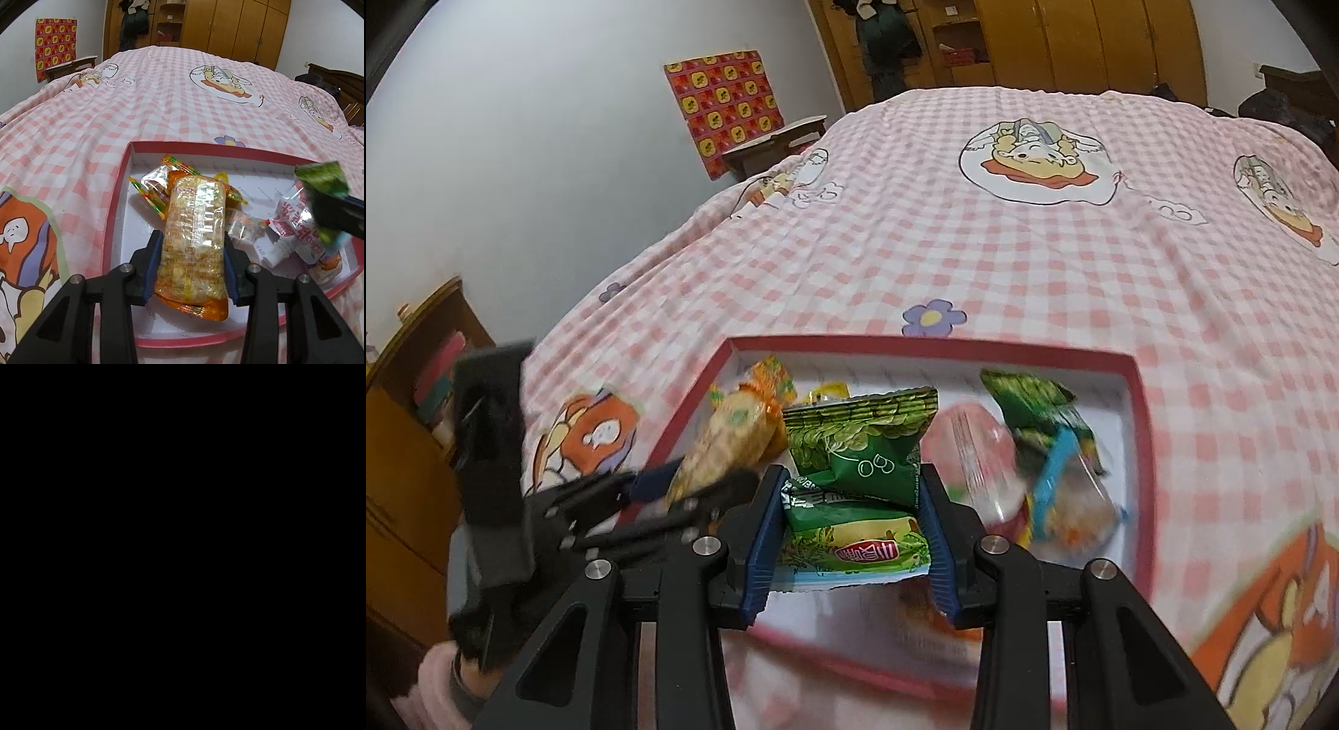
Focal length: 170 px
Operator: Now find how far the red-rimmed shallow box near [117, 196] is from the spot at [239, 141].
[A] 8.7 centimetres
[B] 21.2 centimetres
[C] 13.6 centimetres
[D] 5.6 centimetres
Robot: B
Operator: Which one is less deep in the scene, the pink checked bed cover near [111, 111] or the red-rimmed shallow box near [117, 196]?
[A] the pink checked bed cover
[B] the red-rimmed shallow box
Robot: B
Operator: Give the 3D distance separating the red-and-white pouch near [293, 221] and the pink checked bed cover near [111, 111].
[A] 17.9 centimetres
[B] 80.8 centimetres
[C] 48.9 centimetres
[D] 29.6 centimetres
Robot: D
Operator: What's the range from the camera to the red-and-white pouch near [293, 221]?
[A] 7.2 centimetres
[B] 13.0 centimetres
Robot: B
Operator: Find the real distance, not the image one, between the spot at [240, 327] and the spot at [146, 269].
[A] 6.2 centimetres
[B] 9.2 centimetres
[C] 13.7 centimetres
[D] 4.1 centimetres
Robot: B
